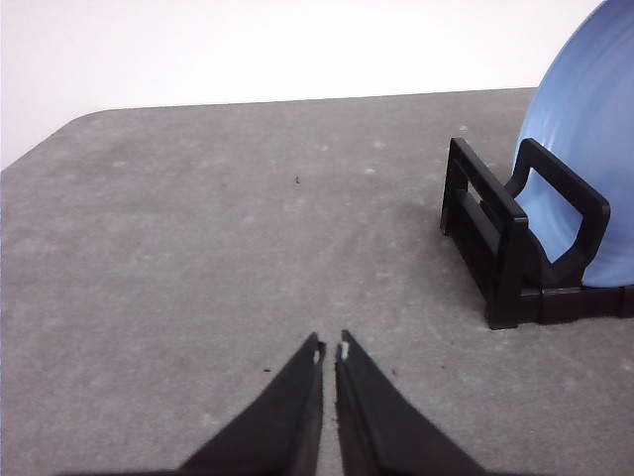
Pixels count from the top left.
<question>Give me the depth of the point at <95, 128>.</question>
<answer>64.0 cm</answer>
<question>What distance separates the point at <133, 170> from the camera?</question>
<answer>50.9 cm</answer>
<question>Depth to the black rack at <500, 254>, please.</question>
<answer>26.0 cm</answer>
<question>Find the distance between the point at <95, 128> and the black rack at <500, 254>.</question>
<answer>59.7 cm</answer>
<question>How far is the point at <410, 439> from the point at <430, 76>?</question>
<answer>68.7 cm</answer>
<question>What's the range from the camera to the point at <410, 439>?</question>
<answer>7.5 cm</answer>
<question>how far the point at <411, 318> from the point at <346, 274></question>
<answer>6.4 cm</answer>
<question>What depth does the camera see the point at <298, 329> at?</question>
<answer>28.8 cm</answer>
